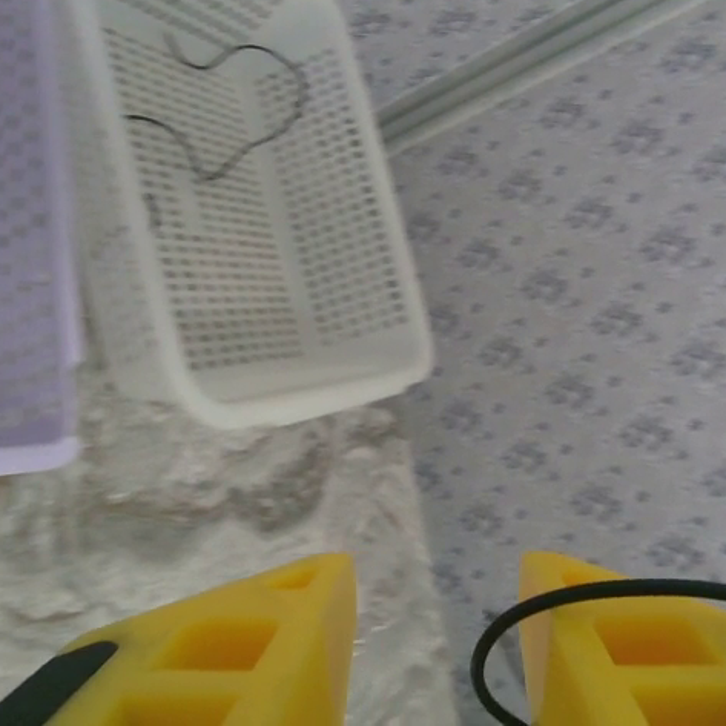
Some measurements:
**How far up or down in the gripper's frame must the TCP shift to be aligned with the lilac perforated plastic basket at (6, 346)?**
Down: 0.046 metres

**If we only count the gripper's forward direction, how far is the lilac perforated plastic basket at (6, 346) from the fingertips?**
0.188 metres

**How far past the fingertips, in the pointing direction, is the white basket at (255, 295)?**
0.390 metres

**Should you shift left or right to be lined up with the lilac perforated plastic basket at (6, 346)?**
Left

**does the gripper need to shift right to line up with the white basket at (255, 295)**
Nope

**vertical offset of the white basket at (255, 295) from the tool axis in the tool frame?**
Down: 0.092 metres

